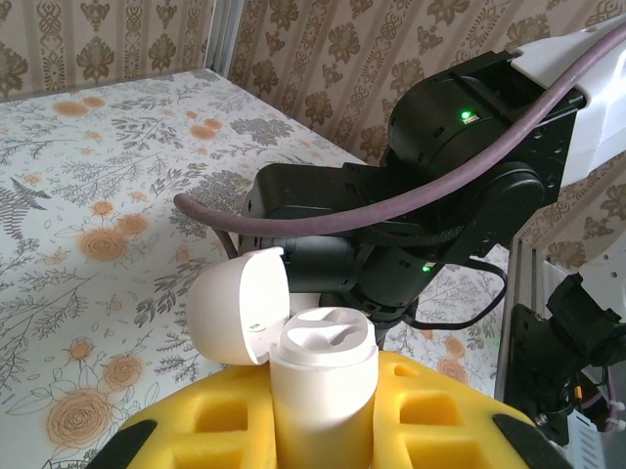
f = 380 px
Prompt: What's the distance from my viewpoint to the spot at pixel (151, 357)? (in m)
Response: 0.322 meters, roughly.

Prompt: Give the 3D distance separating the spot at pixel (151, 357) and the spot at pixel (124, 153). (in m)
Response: They're about 0.300 meters apart.

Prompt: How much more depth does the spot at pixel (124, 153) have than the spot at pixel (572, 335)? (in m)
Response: Close to 0.089 meters.

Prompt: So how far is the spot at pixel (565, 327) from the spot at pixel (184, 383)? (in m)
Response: Roughly 0.405 meters.

